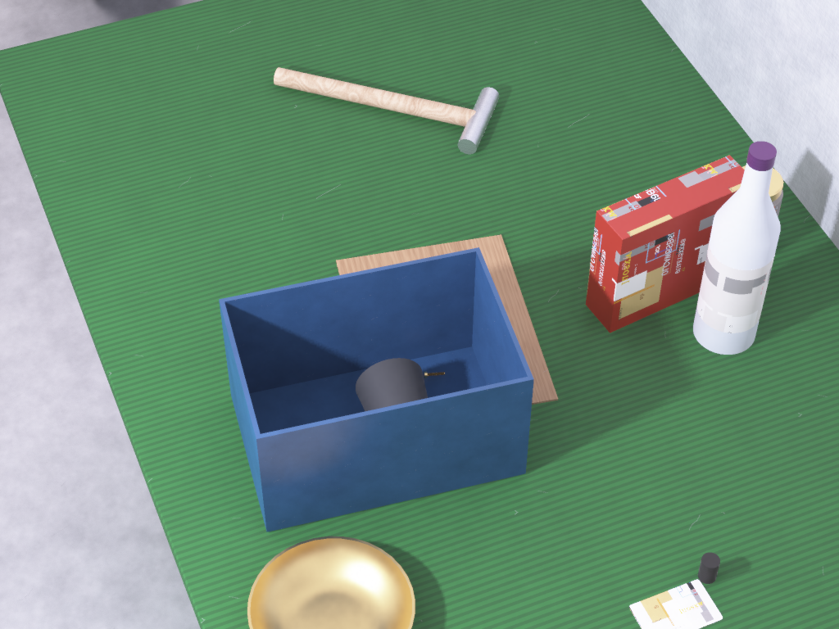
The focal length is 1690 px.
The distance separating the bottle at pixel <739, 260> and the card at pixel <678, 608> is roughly 1.3 ft.
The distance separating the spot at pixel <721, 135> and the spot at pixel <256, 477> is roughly 2.8 ft.
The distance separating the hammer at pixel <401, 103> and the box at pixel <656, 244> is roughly 1.6 ft.
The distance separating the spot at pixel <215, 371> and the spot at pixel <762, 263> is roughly 2.1 ft.
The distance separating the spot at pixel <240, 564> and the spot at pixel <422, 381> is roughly 1.0 ft.
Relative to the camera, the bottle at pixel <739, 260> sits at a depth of 6.3 ft.
